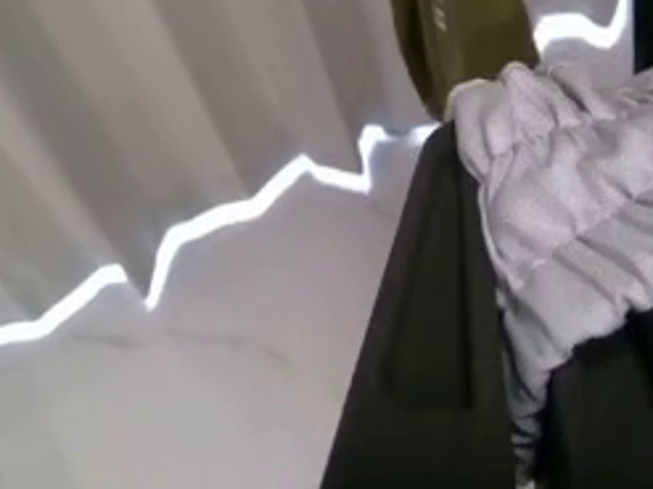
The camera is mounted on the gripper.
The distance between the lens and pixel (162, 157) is 5 ft.
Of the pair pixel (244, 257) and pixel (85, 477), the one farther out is pixel (244, 257).
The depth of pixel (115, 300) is 5 ft.
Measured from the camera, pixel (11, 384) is 5 ft away.
